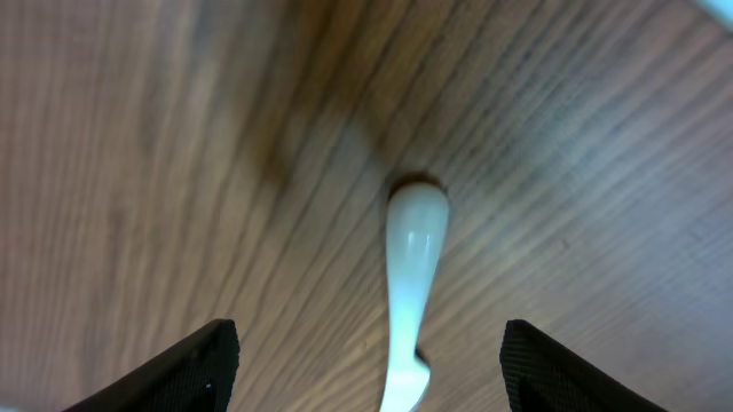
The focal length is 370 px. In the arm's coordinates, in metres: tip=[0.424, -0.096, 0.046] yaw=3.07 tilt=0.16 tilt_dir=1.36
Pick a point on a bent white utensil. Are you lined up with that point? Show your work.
Bent white utensil: pixel (418, 201)
Going straight down, the gripper lands at: (367, 214)
Offset right in the image ≈ 0.017 m
Offset up in the image ≈ 0.009 m
Image right, in the arm's axes = (cos(yaw), sin(yaw)) = (cos(3.07), sin(3.07)) = (-0.997, 0.072)
Image up, in the arm's axes = (-sin(yaw), cos(yaw)) = (-0.072, -0.997)
Move = offset right × image right + offset up × image up = 0.017 × (-0.997, 0.072) + 0.009 × (-0.072, -0.997) = (-0.018, -0.008) m
Goal = tip + move = (0.424, -0.096) + (-0.018, -0.008) = (0.406, -0.104) m
Distance to move = √((-0.018)² + (-0.008)²) = 0.01970 m
Lined up (within 0.02 m)? 0.01970 < 0.02, so yes
